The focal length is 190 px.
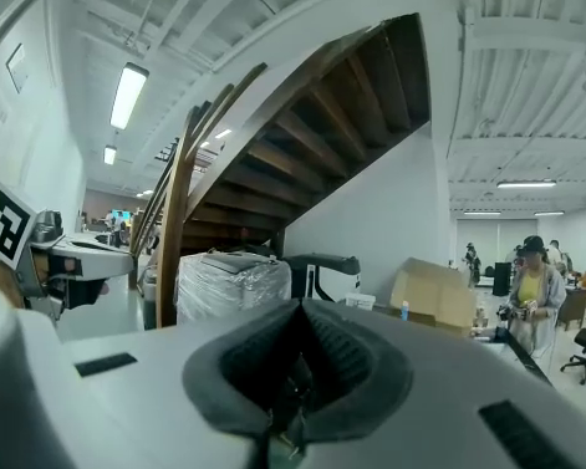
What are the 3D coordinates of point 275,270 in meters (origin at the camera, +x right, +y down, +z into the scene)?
(-0.101, 0.209, 1.083)

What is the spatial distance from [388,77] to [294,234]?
1905mm

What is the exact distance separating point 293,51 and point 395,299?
1661 mm

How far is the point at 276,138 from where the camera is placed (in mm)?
1237

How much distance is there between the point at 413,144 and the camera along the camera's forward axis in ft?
5.082

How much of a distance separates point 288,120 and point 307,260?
113.2cm

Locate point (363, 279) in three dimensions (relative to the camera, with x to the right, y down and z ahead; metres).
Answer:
(0.731, 0.478, 1.876)

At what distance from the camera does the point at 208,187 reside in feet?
4.209

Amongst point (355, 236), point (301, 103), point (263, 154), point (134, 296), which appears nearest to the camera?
point (301, 103)

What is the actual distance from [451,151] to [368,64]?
1592mm

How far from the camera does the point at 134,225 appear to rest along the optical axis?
2.714 meters

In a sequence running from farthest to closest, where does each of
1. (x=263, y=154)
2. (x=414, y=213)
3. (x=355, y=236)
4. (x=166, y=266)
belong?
(x=355, y=236) > (x=414, y=213) > (x=166, y=266) > (x=263, y=154)

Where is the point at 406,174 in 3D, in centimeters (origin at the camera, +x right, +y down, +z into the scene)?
(112.5, -57.1, 161.4)

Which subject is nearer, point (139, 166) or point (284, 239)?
point (284, 239)

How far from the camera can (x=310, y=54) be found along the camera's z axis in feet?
2.642

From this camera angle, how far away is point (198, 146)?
137.0cm

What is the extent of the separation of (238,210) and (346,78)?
5.013 ft

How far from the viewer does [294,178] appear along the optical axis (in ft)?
5.181

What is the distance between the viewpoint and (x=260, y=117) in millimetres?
987

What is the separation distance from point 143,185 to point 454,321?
6315mm

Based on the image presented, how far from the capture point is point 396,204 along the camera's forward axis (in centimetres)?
168.3

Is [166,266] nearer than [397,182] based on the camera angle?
Yes

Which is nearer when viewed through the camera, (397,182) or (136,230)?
(397,182)
